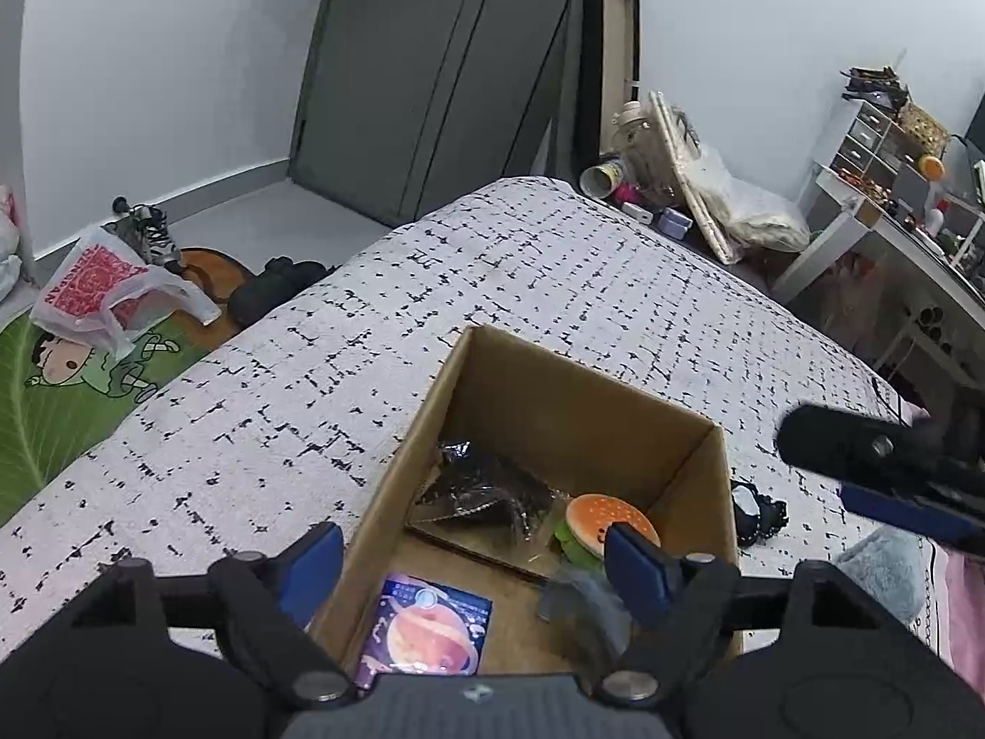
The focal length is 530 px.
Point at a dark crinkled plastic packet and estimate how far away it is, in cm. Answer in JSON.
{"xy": [479, 483], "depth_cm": 26.1}
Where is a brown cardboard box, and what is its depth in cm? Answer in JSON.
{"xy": [573, 426], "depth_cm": 29.0}
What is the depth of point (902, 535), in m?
0.252
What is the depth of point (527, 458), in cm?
31.0
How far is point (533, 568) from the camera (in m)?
0.272
